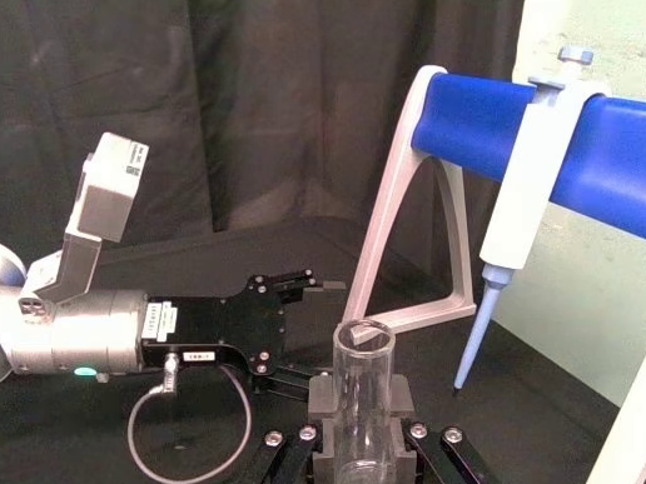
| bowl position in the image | Not in frame. |
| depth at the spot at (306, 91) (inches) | 29.9 |
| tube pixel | (362, 399) |
